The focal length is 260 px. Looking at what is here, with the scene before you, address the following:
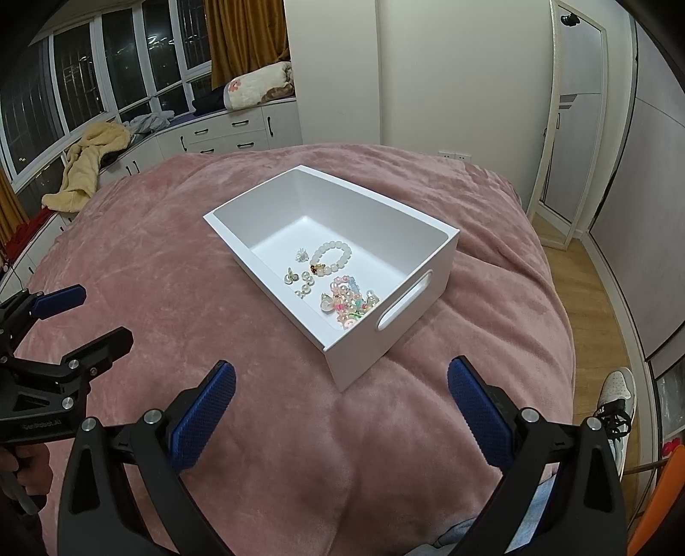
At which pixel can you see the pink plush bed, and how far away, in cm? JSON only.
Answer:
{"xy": [171, 256], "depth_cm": 42.1}

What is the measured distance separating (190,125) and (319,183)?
1809 millimetres

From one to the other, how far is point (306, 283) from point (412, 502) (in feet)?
0.96

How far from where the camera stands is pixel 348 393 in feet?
0.82

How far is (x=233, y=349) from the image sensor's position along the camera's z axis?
29.4cm

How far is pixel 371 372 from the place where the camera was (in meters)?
0.27

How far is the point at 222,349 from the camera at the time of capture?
0.30 metres

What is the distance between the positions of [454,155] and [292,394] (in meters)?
1.30

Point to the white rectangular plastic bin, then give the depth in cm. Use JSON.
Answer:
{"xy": [433, 256], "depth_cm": 23.5}

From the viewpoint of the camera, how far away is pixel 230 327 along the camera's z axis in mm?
315

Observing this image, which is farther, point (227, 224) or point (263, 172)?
point (263, 172)

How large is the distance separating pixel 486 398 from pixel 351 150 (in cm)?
64.9

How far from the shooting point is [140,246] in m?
0.44

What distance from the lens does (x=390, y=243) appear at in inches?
13.05

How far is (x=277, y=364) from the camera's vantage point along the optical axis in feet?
0.91

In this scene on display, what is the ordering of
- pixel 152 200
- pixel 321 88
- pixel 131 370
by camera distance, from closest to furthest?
pixel 131 370, pixel 152 200, pixel 321 88

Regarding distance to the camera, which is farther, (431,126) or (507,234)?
(431,126)

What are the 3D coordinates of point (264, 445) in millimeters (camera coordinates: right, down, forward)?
(-78, 159, 216)

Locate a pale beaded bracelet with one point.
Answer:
(332, 257)

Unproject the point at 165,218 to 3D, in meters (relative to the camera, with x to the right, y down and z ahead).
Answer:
(-0.415, -0.152, 0.499)
